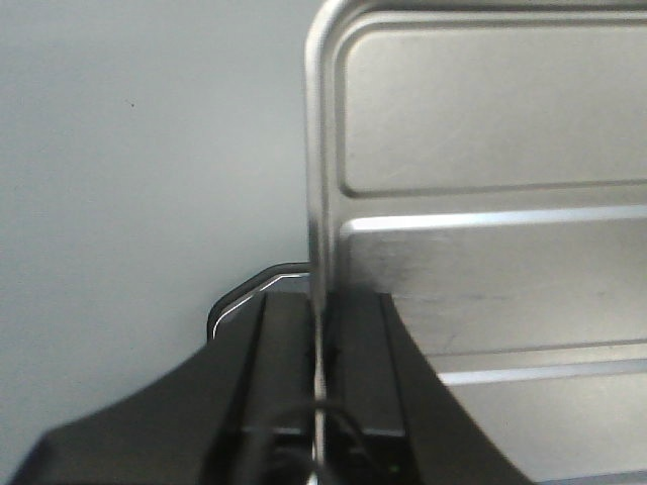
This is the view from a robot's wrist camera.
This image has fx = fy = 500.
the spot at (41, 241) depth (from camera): 37.4 inches.
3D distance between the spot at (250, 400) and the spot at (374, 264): 2.4 inches.
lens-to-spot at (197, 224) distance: 38.1 inches.
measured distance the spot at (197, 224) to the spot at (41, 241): 11.4 inches.
